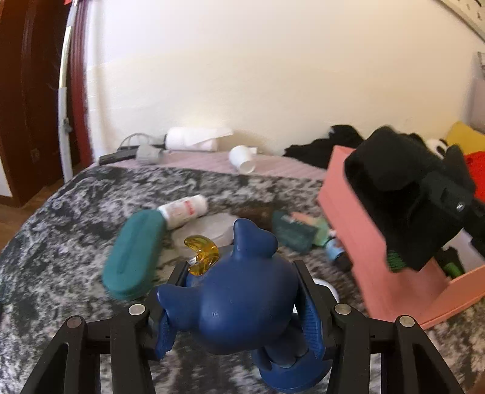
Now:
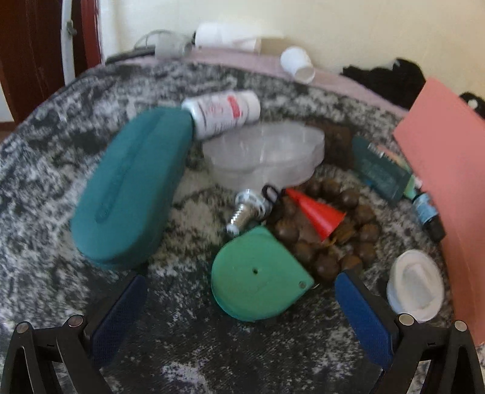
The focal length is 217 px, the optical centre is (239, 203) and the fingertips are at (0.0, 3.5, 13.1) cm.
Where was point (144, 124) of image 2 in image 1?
[137, 222]
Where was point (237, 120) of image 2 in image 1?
[191, 216]
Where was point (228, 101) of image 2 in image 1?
[185, 205]
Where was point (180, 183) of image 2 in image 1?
[160, 256]
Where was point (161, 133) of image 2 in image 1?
[148, 228]
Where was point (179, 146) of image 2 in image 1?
[158, 236]
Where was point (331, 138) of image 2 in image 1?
[254, 218]
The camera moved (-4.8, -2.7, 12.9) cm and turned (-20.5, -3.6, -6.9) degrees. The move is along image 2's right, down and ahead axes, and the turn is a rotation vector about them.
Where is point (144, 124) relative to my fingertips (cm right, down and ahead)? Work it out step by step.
In image 1: (137, 222)
Lens distortion: too large to triangulate
Depth by eye ≈ 15.8 cm
Right of the camera ≈ -7.9 cm
Down from the camera ≈ -6.6 cm
Offset = (right, down, depth) − fingertips = (-7.9, -6.6, 15.8) − (0.0, 3.5, 13.1) = (-7.9, -10.1, 2.7) cm
Between the fingers? no
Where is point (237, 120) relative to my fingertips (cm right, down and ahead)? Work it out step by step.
In image 1: (191, 216)
Lens distortion: small
Corrected for the turn = (191, 216) rotated by (20.5, 3.6, 6.9) degrees = (207, 131)
Parallax in x = 207 − 237 = -30 px
Pixels from centre = 207 − 239 = -32 px
Depth = (focal length × move right − pixels from centre × move ahead) ÷ parallax = (217 × (-4.8) − (-32) × 12.9) ÷ (-30) = (-1041.6 − (-412.8)) ÷ (-30) = -628.8 ÷ (-30) = 21.0 cm
Right of the camera ≈ -0.3 cm
Down from the camera ≈ -8.5 cm
Offset = (right, down, depth) − fingertips = (-0.3, -8.5, 21.0) − (0.0, 3.5, 13.1) = (-0.3, -12.0, 7.9) cm
Between the fingers? no
